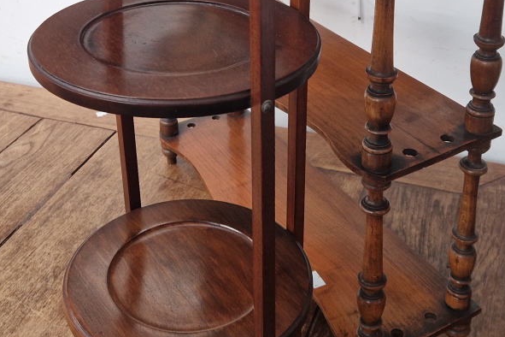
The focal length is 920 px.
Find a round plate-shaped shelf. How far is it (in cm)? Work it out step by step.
Location: (165, 52)
Edges: (28, 55), (320, 47)
Apparent size = sqrt((320 - 28)^2 + (55 - 47)^2) = 292 px
Physical size: about 25.6 cm
Depth = focal length * physical size / apparent size = 920 * 25.6 / 292 = 80.7 cm
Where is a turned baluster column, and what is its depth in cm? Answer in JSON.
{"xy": [381, 120], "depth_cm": 85.5}
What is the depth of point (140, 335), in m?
0.831
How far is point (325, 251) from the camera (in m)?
1.079
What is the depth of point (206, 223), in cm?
98.9
